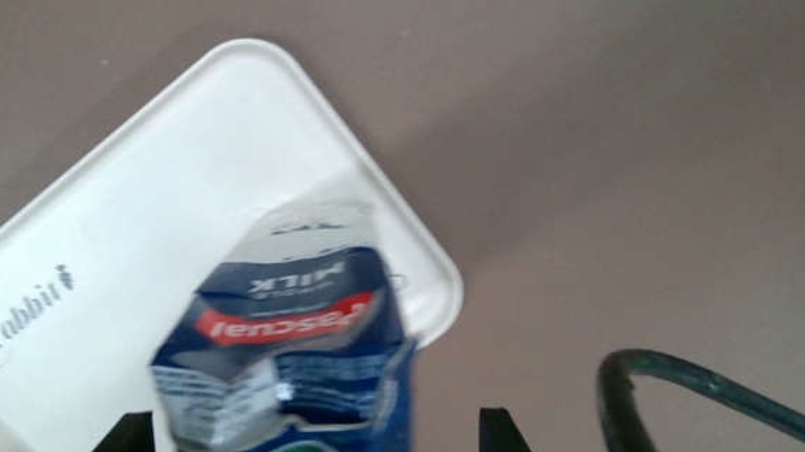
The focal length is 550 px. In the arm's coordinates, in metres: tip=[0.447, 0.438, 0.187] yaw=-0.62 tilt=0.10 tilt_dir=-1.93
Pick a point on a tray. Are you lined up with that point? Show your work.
Tray: at (32, 343)
Going straight down, the gripper lands at: (317, 418)
Offset right in the image ≈ -0.180 m
Offset up in the image ≈ -0.051 m (measured parallel to the ground, though from here the point appears above the landing spot)
Image right, in the arm's axes = (cos(yaw), sin(yaw)) = (cos(-0.62), sin(-0.62)) = (0.814, -0.581)
Image up, in the arm's axes = (-sin(yaw), cos(yaw)) = (0.581, 0.814)
Move = offset right × image right + offset up × image up = -0.180 × (0.814, -0.581) + (-0.051) × (0.581, 0.814) = (-0.176, 0.063) m
Goal = tip + move = (0.447, 0.438) + (-0.176, 0.063) = (0.271, 0.501) m
Length of the move = √((-0.176)² + 0.063²) = 0.187 m
Lined up (within 0.02 m)? 0.187 ≥ 0.02, so no
